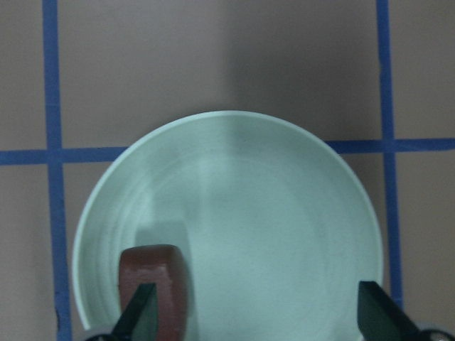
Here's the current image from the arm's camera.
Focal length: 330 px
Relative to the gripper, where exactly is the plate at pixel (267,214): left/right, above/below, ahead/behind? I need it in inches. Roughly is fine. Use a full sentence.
From the current fingertip position, the plate is reached by moving 1 in right, 1 in up and 3 in forward.
